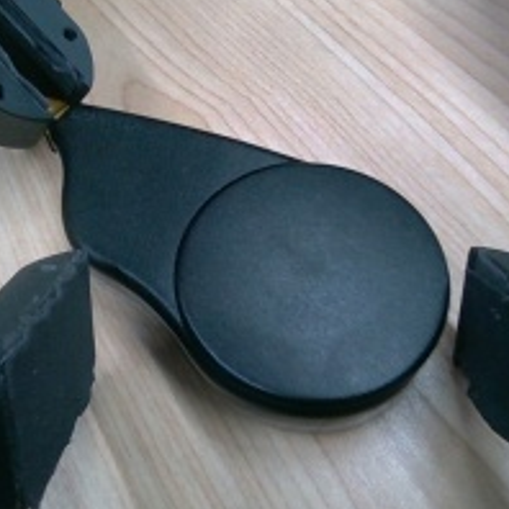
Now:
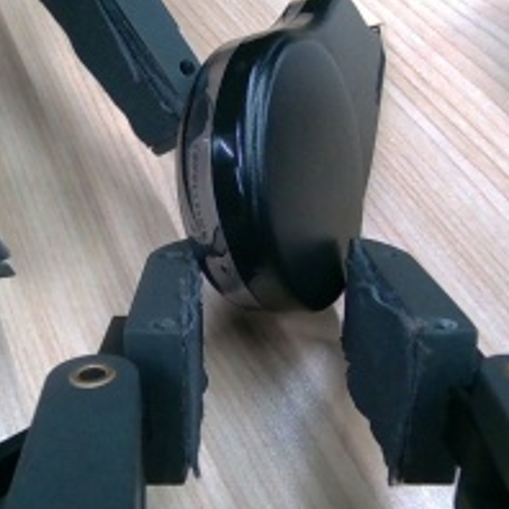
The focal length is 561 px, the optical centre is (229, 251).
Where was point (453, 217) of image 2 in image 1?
[380, 149]
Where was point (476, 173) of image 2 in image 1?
[404, 107]
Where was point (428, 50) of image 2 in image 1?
out of view
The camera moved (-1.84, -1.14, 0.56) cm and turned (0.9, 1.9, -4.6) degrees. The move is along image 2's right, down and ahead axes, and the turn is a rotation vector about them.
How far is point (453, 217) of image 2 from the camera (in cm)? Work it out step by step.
Match in image 1: (380, 149)
Lens distortion: small
With the camera's turn undone = (380, 149) rotated by (-0.9, -1.9, 4.6) degrees = (367, 170)
Shift in x = 367 - 453 = -86 px
Pixels from centre = 367 - 229 = 138 px
Depth = (focal length * move right - pixels from centre * move ahead) / shift = (561 * (-1.84) - 138 * 0.56) / (-86) = (-1032.24 - 77.28) / (-86) = -1109.52 / (-86) = 12.9 cm
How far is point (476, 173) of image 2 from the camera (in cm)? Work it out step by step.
Match in image 1: (404, 107)
Lens distortion: small
With the camera's turn undone = (404, 107) rotated by (-0.9, -1.9, 4.6) degrees = (394, 131)
Shift in x = 394 - 476 = -82 px
Pixels from centre = 394 - 229 = 165 px
Depth = (focal length * move right - pixels from centre * move ahead) / shift = (561 * (-1.84) - 165 * 0.56) / (-82) = (-1032.24 - 92.4) / (-82) = -1124.64 / (-82) = 13.7 cm
